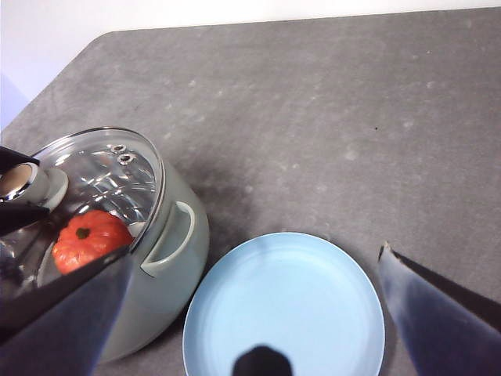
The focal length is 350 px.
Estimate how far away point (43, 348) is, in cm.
8.1
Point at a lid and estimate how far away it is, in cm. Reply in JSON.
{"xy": [112, 166], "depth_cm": 43.8}
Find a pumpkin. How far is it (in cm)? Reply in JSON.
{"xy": [92, 234], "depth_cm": 37.5}
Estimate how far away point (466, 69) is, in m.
0.501
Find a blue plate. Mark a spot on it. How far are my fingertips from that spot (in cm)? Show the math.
Where the fingertips would meet: pixel (256, 255), depth ≈ 13.4 cm
Blue plate: pixel (287, 293), depth ≈ 38.5 cm
Ahead = object depth − fingertip depth = 38.5 − 13.4 = 25.1 cm
Right of the fingertips ≈ 3.4 cm
Down from the fingertips ≈ 9.0 cm
Distance = √(ahead² + right² + down²) = √(25.1² + 3.4² + 9.0²) = 26.9 cm
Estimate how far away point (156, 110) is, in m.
0.664
